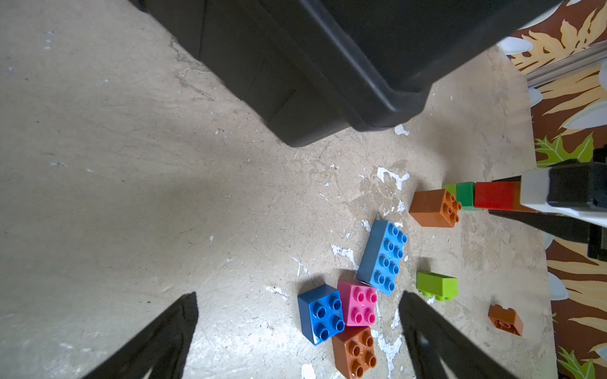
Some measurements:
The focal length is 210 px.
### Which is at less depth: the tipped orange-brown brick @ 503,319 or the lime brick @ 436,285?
The lime brick

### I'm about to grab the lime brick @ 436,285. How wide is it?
0.025 metres

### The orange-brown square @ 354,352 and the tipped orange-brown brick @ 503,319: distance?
0.306 metres

